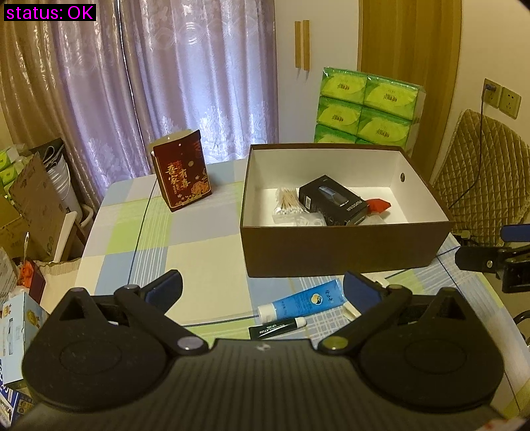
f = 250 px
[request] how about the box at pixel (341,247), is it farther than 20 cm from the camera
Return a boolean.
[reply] true
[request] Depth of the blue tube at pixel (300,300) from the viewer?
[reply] Close to 34.7 cm.
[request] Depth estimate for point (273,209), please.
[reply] 52.8 cm.
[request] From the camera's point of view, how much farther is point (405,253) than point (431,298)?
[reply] 27.4 cm behind.
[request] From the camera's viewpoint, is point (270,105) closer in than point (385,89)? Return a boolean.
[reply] false
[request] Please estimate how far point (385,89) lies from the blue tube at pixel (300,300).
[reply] 49.5 cm or so.
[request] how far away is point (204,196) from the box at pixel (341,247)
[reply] Best guess: 34.4 cm.
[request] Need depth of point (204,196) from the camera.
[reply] Approximately 56.2 cm.
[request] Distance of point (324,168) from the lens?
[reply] The camera is 53.5 cm from point (324,168).
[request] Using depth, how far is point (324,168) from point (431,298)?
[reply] About 47.8 cm apart.
